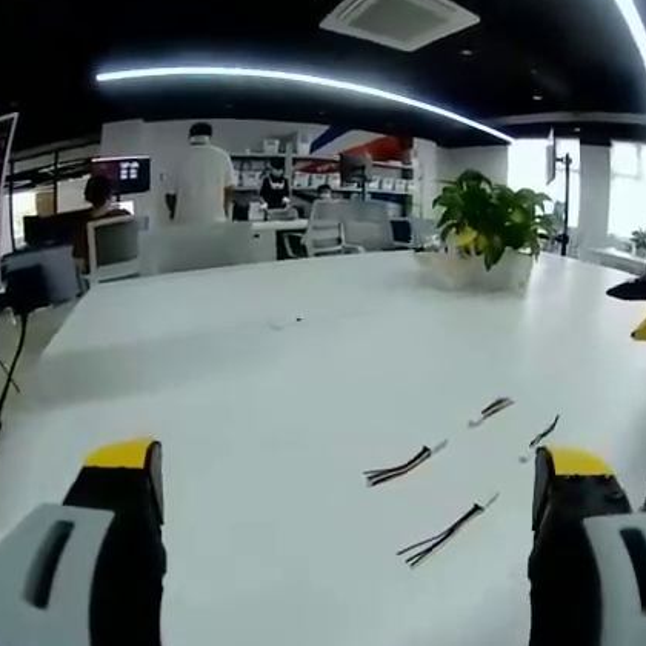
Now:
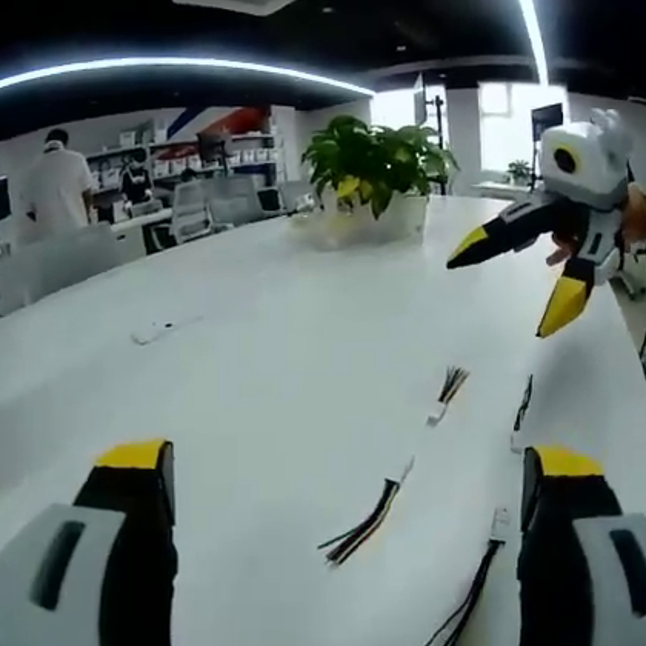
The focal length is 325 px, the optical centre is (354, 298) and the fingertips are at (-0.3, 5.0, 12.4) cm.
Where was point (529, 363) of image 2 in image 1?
[566, 406]
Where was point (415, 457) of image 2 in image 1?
[448, 440]
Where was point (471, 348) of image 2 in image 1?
[525, 386]
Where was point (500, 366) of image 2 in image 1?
[542, 404]
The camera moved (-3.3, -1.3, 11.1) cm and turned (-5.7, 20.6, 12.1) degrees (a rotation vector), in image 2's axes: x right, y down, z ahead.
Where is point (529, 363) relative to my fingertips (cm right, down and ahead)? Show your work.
Same point in image 1: (566, 406)
Lens distortion: too large to triangulate
Depth by eye ≈ 29.6 cm
Right of the camera ≈ 18.2 cm
Down from the camera ≈ 6.8 cm
From the fingertips = (right, down, depth) − fingertips = (18.2, 6.8, 29.6) − (-0.3, 5.0, 12.4) = (18.5, 1.8, 17.2) cm
Would closing now pinch that exact spot? no
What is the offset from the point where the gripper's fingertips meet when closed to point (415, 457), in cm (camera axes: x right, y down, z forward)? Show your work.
Same point in image 1: (448, 440)
Lens distortion: large, but it mostly cancels out here
With the camera's turn undone = (448, 440) rotated by (5.7, -20.6, -12.1) degrees = (350, 388)
Parallax in y = 388 − 457 = -69 px
Pixels from centre = 388 − 298 = 90 px
Depth = (focal length × move down − pixels from centre × move ahead) / parallax = (325 × (-1.3) − 90 × 11.1) / (-69) = (-422.5 − 999) / (-69) = -1421.5 / (-69) = 20.6 cm
Right of the camera ≈ 4.3 cm
Down from the camera ≈ 11.2 cm
From the fingertips = (right, down, depth) − fingertips = (4.3, 11.2, 20.6) − (-0.3, 5.0, 12.4) = (4.6, 6.2, 8.2) cm
Would closing now pinch that exact spot? no
